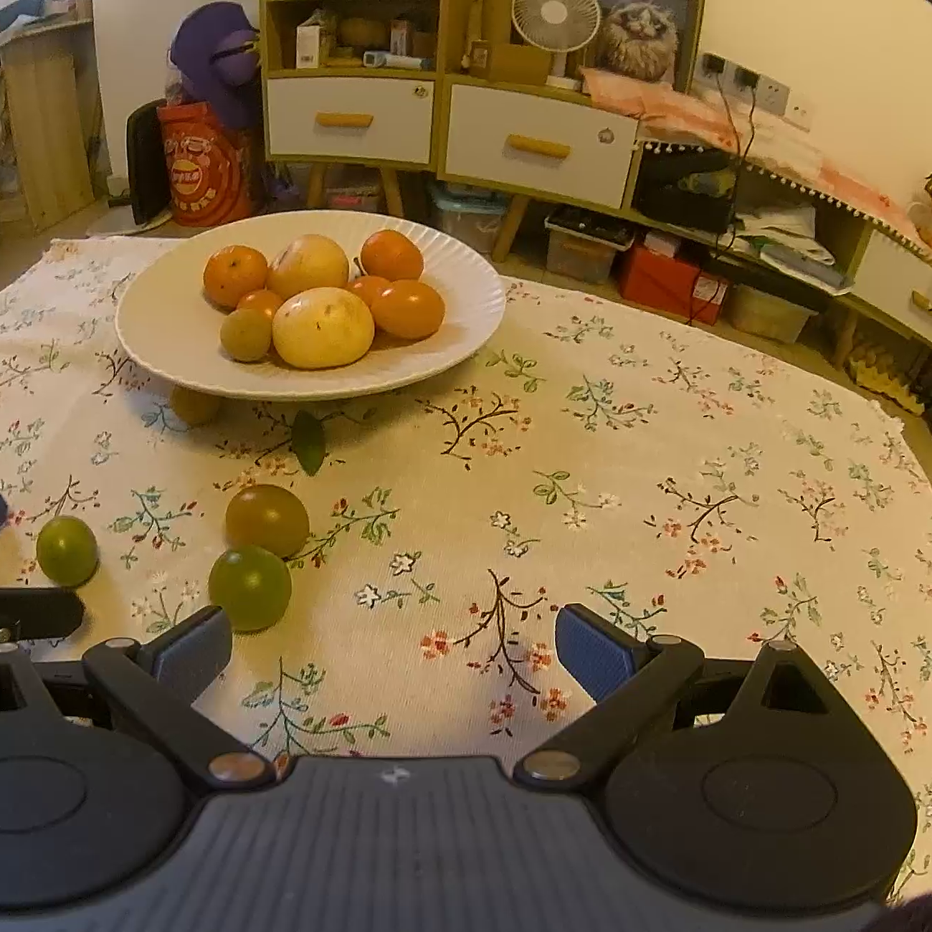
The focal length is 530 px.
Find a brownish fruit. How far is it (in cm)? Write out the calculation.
Position in the image: (267, 519)
Opposite edges: (226, 510), (309, 528)
Apparent size = √((309 - 226)² + (528 - 510)²) = 85 px
True size ≈ 3.3 cm
Depth = focal length × true size / apparent size = 530 × 3.3 / 85 = 20.6 cm
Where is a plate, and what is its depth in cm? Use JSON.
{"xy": [162, 336], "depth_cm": 24.4}
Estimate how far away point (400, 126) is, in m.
0.875
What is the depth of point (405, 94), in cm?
81.9
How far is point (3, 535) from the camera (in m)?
0.197
